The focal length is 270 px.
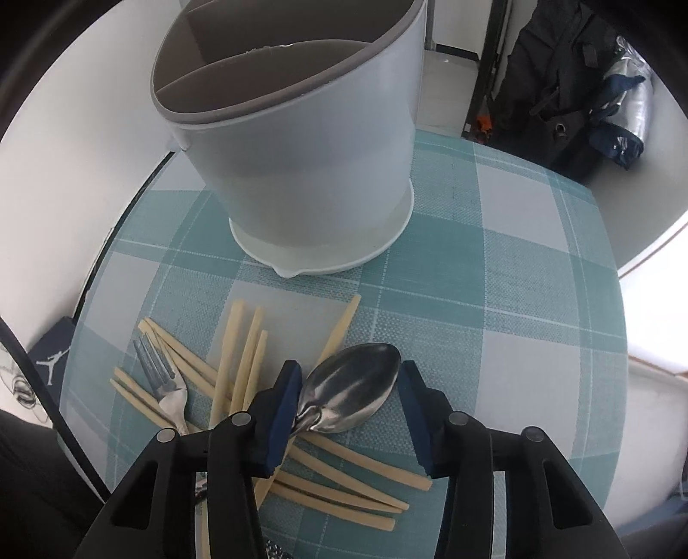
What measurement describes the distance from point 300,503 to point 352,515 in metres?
0.027

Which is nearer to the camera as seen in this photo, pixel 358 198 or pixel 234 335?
pixel 358 198

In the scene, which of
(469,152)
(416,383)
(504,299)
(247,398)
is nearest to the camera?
(416,383)

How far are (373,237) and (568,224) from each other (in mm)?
179

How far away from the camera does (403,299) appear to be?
0.478 feet

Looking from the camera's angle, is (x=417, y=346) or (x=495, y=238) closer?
(x=417, y=346)

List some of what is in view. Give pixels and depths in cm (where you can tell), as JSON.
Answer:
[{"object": "holder", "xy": [301, 142]}, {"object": "fork", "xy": [166, 383], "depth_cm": 12.5}, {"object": "chopsticks", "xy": [241, 366], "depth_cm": 13.1}, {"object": "spoon", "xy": [351, 394], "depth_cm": 11.3}]

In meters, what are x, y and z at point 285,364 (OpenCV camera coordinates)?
(-0.028, 0.028, 0.110)

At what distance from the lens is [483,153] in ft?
0.650

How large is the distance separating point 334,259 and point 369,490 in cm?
12.2

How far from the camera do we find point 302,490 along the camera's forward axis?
10.6cm

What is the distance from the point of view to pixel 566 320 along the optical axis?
0.442 ft

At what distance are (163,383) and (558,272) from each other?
0.273 m

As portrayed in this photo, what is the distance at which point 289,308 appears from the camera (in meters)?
0.145

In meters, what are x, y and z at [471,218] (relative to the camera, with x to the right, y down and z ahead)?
(0.084, -0.057, 0.167)

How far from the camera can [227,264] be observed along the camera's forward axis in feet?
0.515

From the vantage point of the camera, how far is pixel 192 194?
0.606 feet

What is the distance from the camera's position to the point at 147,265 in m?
0.159
